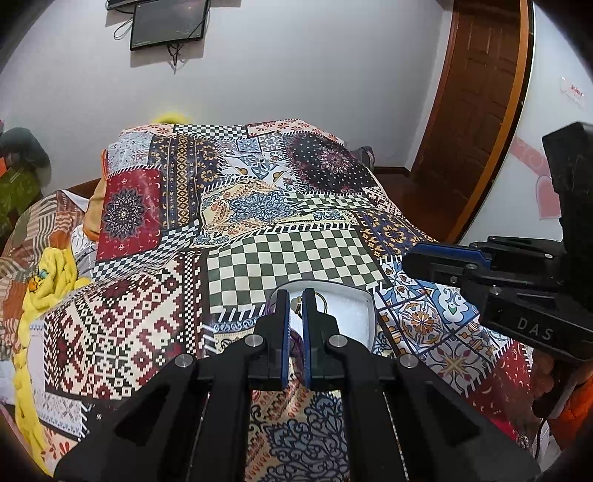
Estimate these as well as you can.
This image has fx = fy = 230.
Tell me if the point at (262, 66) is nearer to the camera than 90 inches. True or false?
True.

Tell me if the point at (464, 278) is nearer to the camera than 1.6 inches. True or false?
False.

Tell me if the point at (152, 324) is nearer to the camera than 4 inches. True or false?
False.

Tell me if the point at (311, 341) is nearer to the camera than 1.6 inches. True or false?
False.

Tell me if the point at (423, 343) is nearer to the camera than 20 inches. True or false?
True.

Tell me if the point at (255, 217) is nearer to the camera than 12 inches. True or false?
False.

